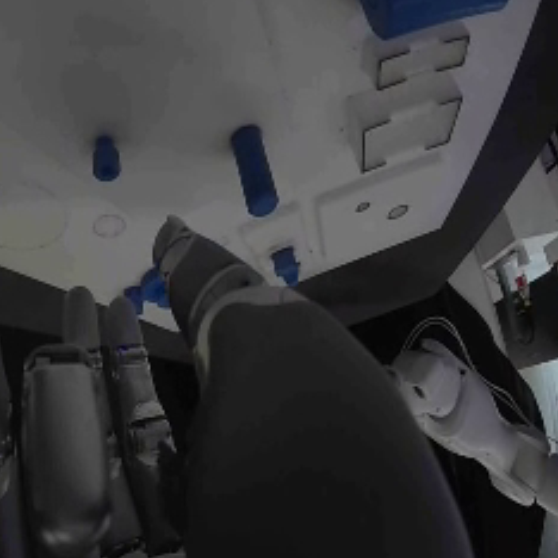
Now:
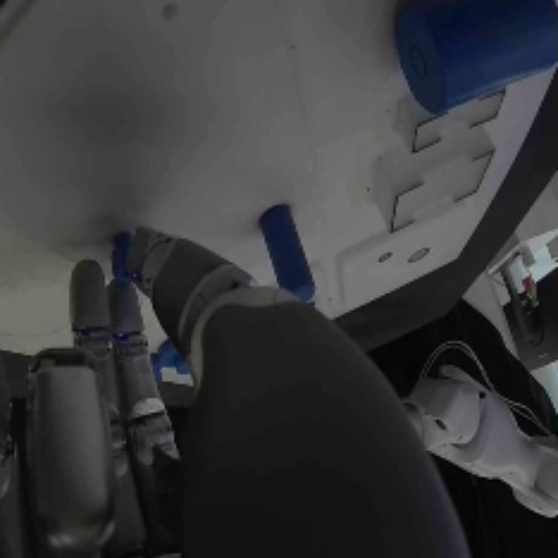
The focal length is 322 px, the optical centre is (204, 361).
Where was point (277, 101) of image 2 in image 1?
[242, 23]
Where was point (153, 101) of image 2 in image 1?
[133, 14]
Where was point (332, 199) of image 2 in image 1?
[305, 134]
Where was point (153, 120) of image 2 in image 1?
[133, 31]
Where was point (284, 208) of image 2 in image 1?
[254, 129]
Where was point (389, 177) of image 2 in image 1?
[358, 114]
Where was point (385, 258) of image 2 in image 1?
[363, 208]
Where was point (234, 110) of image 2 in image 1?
[203, 29]
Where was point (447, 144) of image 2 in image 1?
[413, 85]
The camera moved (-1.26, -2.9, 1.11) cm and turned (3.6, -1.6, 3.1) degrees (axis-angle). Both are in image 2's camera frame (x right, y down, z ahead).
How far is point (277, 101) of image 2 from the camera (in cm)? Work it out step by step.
Same point in image 1: (242, 23)
Lens distortion: too large to triangulate
Depth by eye ≈ 9.2 cm
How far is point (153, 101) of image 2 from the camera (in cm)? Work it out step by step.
Same point in image 1: (133, 14)
Lens distortion: too large to triangulate
Depth by eye ≈ 8.0 cm
